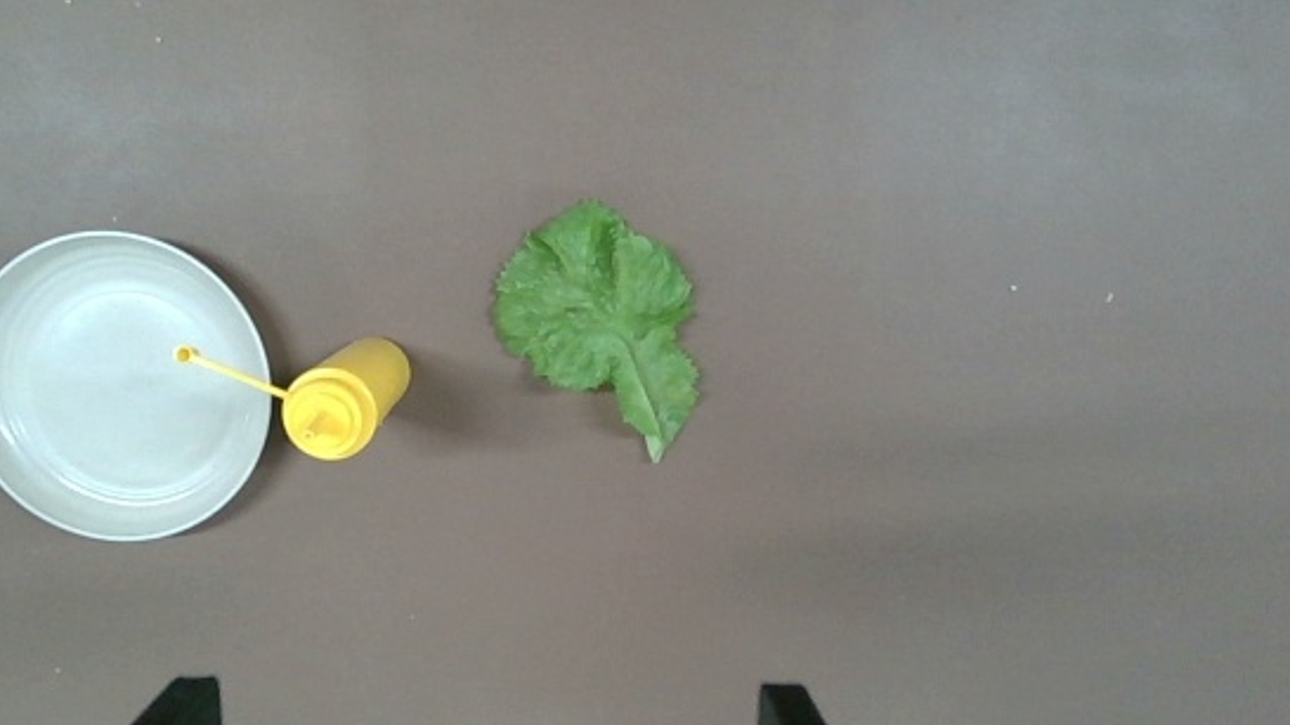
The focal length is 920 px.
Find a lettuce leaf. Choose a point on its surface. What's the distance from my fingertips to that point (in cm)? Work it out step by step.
Where the fingertips would meet: pixel (498, 704), depth: about 16.4 cm
Lettuce leaf: pixel (591, 296), depth: about 57.4 cm
Ahead = object depth - fingertip depth = 57.4 - 16.4 = 41.0 cm
Right of the fingertips: about 3.2 cm
Down from the fingertips: about -10.7 cm
Straight-line distance = sqrt(ahead^2 + right^2 + down^2) = sqrt(41.0^2 + 3.2^2 + (-10.7)^2) = 42.5 cm
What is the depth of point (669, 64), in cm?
56.9
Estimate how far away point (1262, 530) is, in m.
0.62
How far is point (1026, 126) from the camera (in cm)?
57.6
